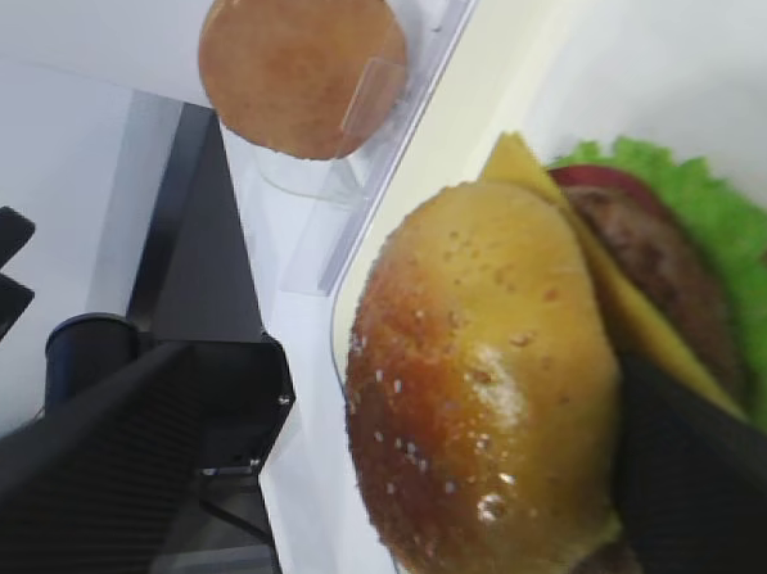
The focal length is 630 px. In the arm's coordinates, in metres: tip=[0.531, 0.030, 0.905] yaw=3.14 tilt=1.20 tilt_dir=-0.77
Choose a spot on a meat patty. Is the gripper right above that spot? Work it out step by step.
Meat patty: pixel (652, 249)
Where the gripper would land: (406, 379)
Gap right in the image ≈ 0.028 m
Gap up in the image ≈ 0.025 m
Image right, in the arm's axes = (cos(yaw), sin(yaw)) = (cos(3.14), sin(3.14)) = (-1.000, 0.002)
Image up, in the arm's axes = (-sin(yaw), cos(yaw)) = (-0.002, -1.000)
Move = gap right * image right + gap up * image up = 0.028 * (-1.000, 0.002) + 0.025 * (-0.002, -1.000) = (-0.028, -0.025) m
New position = tip + move = (0.531, 0.030) + (-0.028, -0.025) = (0.503, 0.005) m
Distance to move = sqrt((-0.028)^2 + (-0.025)^2) = 0.038 m
Lined up (within 0.02 m)? 0.038 >= 0.02, so no
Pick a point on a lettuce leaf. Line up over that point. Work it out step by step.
Lettuce leaf: pixel (731, 230)
Where the gripper would land: (406, 379)
Gap right in the image ≈ 0.033 m
Gap up in the image ≈ 0.031 m
Image right, in the arm's axes = (cos(yaw), sin(yaw)) = (cos(3.14), sin(3.14)) = (-1.000, 0.002)
Image up, in the arm's axes = (-sin(yaw), cos(yaw)) = (-0.002, -1.000)
Move = gap right * image right + gap up * image up = 0.033 * (-1.000, 0.002) + 0.031 * (-0.002, -1.000) = (-0.033, -0.031) m
New position = tip + move = (0.531, 0.030) + (-0.033, -0.031) = (0.498, -0.001) m
Distance to move = sqrt((-0.033)^2 + (-0.031)^2) = 0.045 m
Lined up before the move (within 0.02 m)? 0.045 >= 0.02, so no
